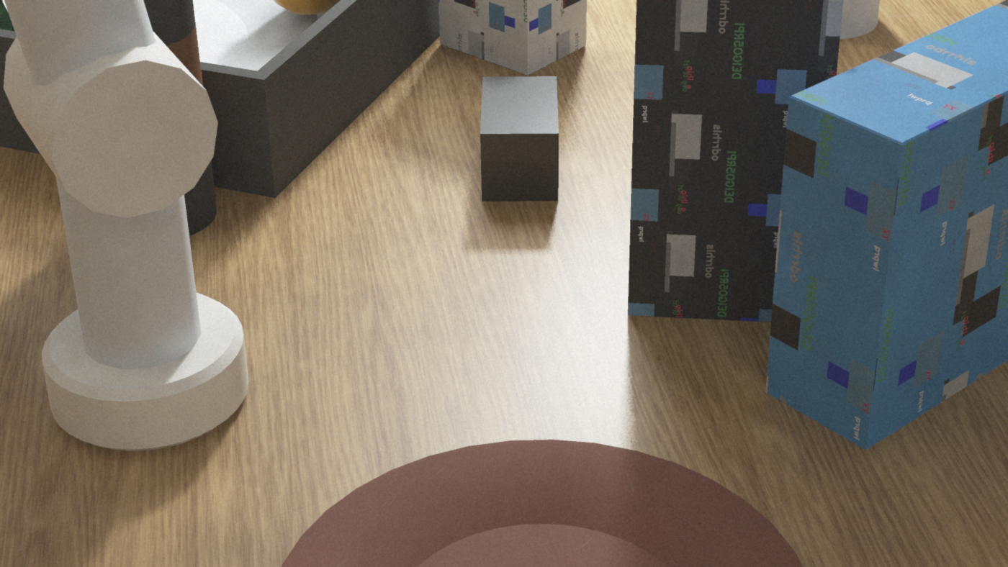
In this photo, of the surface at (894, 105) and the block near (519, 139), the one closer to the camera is the surface at (894, 105).
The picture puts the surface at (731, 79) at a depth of 0.83 meters.
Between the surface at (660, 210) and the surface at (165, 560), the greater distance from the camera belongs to the surface at (660, 210).
